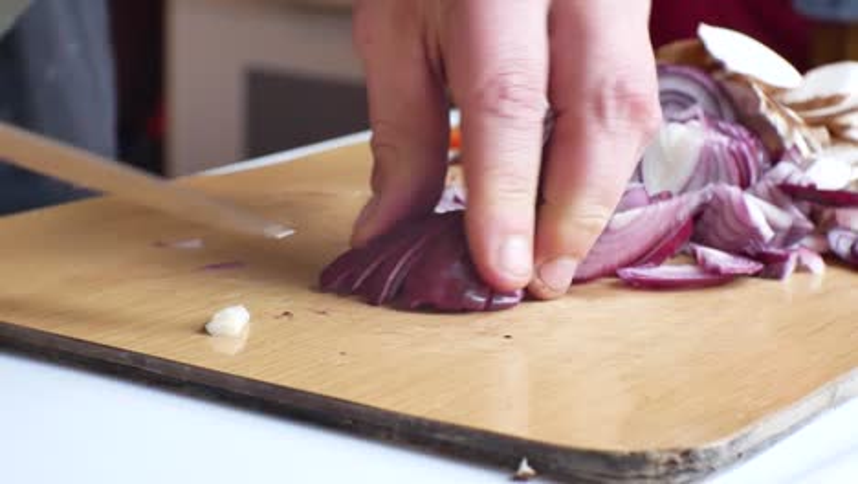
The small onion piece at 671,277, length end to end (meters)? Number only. 0.032
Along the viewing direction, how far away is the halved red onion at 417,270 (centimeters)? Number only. 62.3
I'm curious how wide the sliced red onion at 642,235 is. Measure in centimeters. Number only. 1.7
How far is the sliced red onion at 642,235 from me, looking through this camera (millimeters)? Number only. 665
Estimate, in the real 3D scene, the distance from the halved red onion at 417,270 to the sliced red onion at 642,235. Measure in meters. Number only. 0.076
